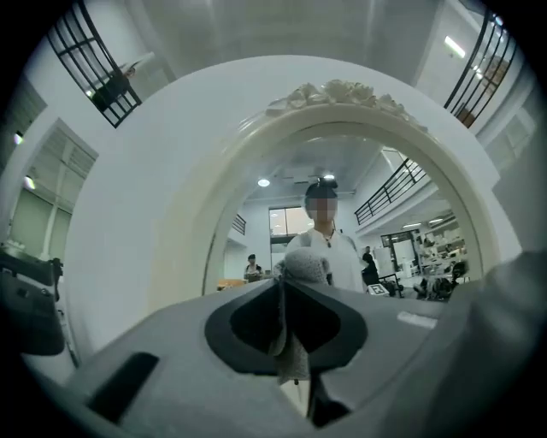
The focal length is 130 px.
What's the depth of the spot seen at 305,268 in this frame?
11.2 centimetres
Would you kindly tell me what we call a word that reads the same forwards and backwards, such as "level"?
A word that reads the same forwards and backwards is called a palindrome.
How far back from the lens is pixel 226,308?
6.3 centimetres
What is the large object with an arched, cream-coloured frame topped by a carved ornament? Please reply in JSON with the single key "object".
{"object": "mirror"}
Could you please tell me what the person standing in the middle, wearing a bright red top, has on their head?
The person in the middle is actually wearing a pale top rather than a bright red one, and there is something dark on their head, which may be hair or headgear.
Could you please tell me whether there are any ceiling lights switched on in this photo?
Yes, some ceiling lights are switched on.
